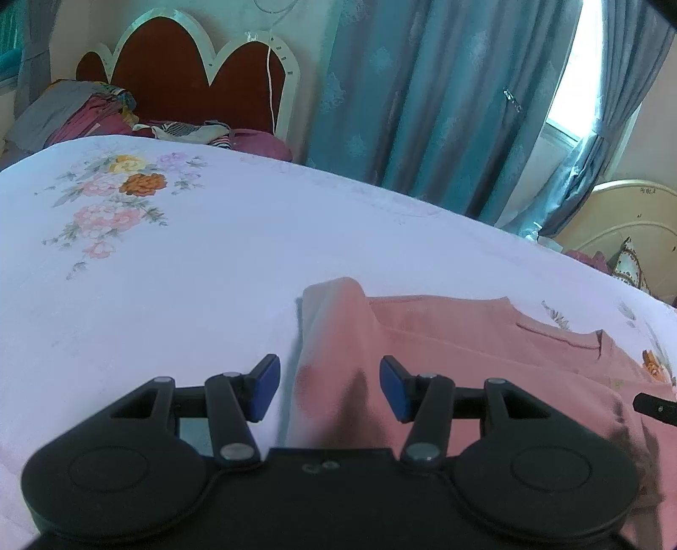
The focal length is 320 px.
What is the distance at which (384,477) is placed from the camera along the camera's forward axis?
0.175 ft

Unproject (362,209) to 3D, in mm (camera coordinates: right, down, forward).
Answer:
(39, -95, 377)

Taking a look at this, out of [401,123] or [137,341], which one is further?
[401,123]

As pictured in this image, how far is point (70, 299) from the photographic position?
0.18 meters

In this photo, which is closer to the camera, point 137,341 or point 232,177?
point 137,341

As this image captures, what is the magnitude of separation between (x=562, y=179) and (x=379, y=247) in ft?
4.14

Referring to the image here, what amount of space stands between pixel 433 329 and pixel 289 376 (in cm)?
12.5

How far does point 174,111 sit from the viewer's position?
1166mm

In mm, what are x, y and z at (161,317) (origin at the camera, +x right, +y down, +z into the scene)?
(-119, 21, 198)

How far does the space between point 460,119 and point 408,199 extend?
858 mm

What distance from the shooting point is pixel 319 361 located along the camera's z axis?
17.1 cm

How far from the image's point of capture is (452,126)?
40.31 inches

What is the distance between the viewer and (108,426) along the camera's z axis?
0.06m

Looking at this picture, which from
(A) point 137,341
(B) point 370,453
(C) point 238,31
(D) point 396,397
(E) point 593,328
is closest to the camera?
(B) point 370,453

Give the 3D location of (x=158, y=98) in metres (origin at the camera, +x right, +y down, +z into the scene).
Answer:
(-0.813, -0.890, 1.130)

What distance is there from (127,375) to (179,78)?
146.5 centimetres

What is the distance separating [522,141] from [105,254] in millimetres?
1284

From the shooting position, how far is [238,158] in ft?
1.37

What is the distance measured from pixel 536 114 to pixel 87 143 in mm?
1345

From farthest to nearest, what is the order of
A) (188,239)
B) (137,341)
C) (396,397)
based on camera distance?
(188,239)
(137,341)
(396,397)

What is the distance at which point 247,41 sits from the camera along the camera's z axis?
96.6cm

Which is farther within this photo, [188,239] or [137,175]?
[137,175]

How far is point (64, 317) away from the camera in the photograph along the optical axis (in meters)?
0.17
